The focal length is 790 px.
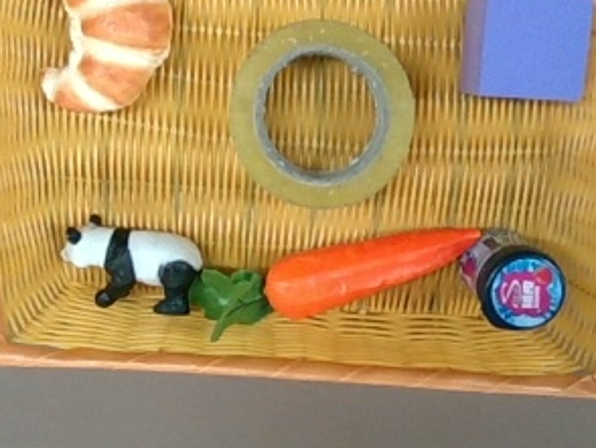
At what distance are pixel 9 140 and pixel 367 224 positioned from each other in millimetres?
234

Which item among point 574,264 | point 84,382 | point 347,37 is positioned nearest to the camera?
point 347,37

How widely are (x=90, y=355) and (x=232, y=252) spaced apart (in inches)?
4.48

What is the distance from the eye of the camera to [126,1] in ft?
1.498

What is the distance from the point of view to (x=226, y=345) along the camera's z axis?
0.493 m

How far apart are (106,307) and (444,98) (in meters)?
0.260

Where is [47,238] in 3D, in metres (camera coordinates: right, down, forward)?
(-0.165, 0.009, 0.519)

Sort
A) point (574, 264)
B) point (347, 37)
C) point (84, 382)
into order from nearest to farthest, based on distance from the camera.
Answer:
point (347, 37) < point (574, 264) < point (84, 382)

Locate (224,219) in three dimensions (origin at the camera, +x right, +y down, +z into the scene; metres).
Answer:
(-0.049, -0.003, 0.526)

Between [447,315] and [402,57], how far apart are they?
0.570ft

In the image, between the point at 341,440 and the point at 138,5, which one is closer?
the point at 138,5

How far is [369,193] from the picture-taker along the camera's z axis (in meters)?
0.474

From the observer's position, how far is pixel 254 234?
52.7cm

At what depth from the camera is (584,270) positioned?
49.4 cm

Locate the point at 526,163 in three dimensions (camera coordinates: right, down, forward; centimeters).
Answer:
(15.0, -4.0, 51.6)

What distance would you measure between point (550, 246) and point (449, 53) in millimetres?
143

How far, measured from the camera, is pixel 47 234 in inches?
20.44

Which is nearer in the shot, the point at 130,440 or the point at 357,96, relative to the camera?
the point at 357,96

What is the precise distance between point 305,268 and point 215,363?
3.22 inches

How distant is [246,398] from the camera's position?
1.804 ft

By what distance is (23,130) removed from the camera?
498 millimetres

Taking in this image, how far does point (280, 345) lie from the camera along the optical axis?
0.498 metres

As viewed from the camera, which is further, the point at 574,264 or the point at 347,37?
the point at 574,264
